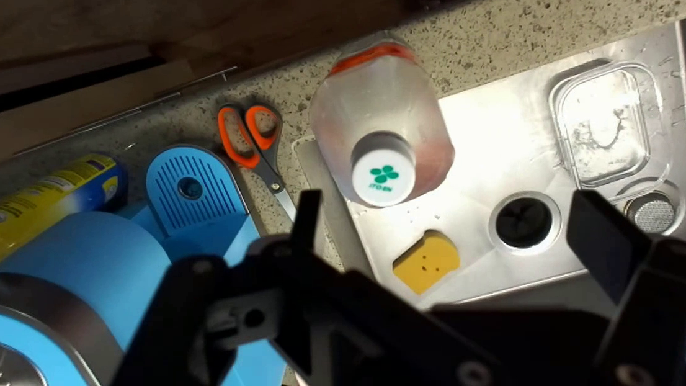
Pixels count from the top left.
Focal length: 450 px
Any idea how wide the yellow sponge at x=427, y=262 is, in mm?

About 73 mm.

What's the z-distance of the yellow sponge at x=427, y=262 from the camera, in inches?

About 28.6 in.

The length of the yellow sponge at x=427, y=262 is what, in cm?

About 10.3 cm.

